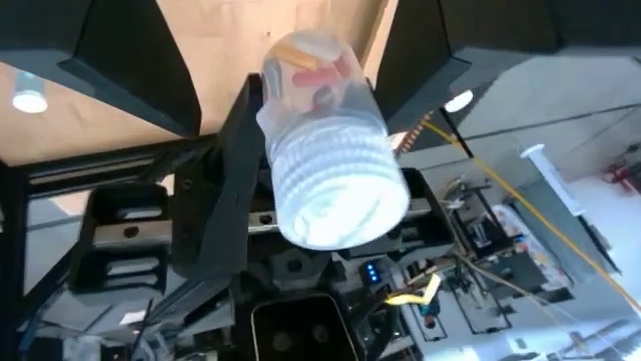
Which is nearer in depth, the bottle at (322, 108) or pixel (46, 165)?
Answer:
The bottle at (322, 108).
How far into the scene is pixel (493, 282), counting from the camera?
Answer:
~4.36 m.
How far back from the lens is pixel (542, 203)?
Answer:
~5.03 m.
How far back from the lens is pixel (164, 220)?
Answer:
~0.16 m.
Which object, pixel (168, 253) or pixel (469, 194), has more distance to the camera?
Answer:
Pixel (469, 194).
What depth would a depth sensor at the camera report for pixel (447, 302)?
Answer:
~5.06 m.
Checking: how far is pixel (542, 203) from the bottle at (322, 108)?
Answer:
~6.09 m.
